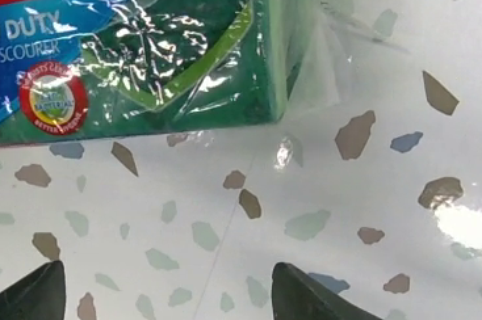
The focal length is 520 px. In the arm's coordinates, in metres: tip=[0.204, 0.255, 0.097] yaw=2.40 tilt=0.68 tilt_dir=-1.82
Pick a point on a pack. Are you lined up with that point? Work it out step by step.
Pack: pixel (122, 9)
Where the gripper would land if lowered vertically: (240, 202)
Offset right in the image ≈ -0.021 m
Offset up in the image ≈ 0.075 m
Image right, in the arm's axes = (cos(yaw), sin(yaw)) = (cos(2.40), sin(2.40)) = (-0.737, 0.675)
Image up, in the arm's axes = (-sin(yaw), cos(yaw)) = (-0.675, -0.737)
Move = offset right × image right + offset up × image up = -0.021 × (-0.737, 0.675) + 0.075 × (-0.675, -0.737) = (-0.035, -0.069) m
Target = tip + move = (0.204, 0.255) + (-0.035, -0.069) = (0.169, 0.186) m
Distance to move = √((-0.035)² + (-0.069)²) = 0.077 m
Lined up (within 0.02 m)? 0.077 ≥ 0.02, so no
